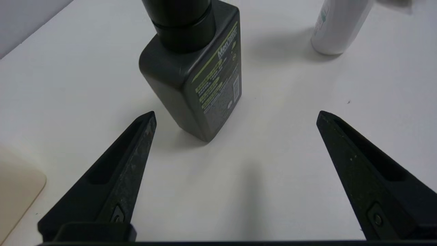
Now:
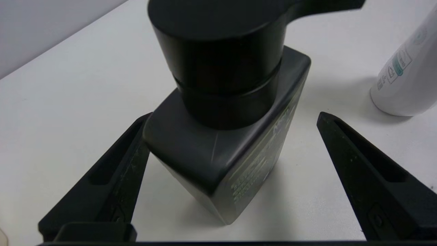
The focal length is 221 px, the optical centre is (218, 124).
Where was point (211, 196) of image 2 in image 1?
[181, 91]
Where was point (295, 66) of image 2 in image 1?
[230, 14]
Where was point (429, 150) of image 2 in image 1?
[350, 77]
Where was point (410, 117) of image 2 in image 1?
[339, 55]
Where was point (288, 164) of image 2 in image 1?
[249, 99]
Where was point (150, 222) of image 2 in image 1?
[150, 151]
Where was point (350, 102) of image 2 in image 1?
[296, 48]
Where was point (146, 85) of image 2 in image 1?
[131, 51]
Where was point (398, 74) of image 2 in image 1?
[323, 20]
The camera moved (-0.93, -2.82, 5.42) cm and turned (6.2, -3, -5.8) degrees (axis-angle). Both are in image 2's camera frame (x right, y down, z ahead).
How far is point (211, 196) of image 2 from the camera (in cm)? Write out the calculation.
In image 1: (181, 91)
Lens distortion: small
With the camera's turn undone = (181, 91) rotated by (-6.2, 3, 5.8) degrees = (195, 112)
Parallax in y = 112 - 196 = -84 px
Pixels from centre = 112 - 124 = -12 px
Depth = (focal length * move down - pixels from centre * move ahead) / parallax = (221 * (-2.82) - (-12) * 5.42) / (-84) = (-623.22 - (-65.04)) / (-84) = -558.18 / (-84) = 6.6 cm
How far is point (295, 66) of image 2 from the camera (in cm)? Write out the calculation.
In image 1: (230, 14)
Lens distortion: small
With the camera's turn undone = (230, 14) rotated by (-6.2, 3, 5.8) degrees = (250, 44)
Parallax in x = 250 - 295 = -45 px
Pixels from centre = 250 - 218 = 32 px
Depth = (focal length * move right - pixels from centre * move ahead) / parallax = (221 * (-0.93) - 32 * 5.42) / (-45) = (-205.53 - 173.44) / (-45) = -378.97 / (-45) = 8.4 cm
